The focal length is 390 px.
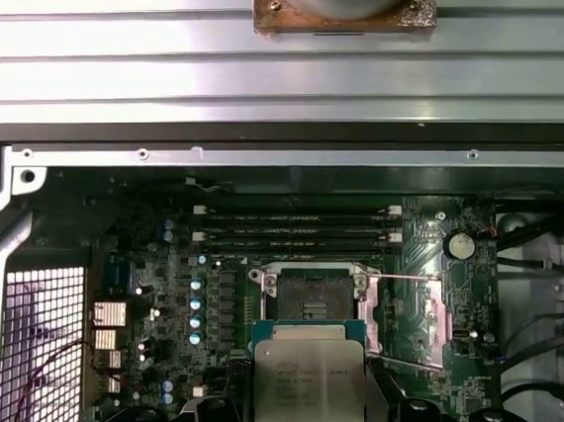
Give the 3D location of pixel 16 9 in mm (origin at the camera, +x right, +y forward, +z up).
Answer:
(-234, 348, 178)

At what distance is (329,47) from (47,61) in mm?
245

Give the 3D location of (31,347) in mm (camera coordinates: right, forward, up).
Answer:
(-140, 216, -76)

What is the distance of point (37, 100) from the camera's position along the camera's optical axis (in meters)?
0.340

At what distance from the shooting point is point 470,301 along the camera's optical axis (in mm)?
301

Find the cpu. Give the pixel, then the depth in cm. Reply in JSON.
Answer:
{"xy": [309, 380], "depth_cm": 14.9}

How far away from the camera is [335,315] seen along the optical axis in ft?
0.985

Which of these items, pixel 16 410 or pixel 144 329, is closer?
pixel 16 410

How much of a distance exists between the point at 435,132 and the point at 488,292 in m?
0.195

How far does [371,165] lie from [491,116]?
22.8 centimetres

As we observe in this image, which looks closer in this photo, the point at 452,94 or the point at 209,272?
the point at 209,272

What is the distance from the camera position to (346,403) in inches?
5.82

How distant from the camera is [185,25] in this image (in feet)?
1.130

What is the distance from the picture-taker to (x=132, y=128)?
16.5 centimetres

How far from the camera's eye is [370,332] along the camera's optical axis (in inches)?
11.47

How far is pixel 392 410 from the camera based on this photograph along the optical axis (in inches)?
4.35

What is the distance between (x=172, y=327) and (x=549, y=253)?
312mm

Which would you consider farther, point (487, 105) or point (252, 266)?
point (487, 105)
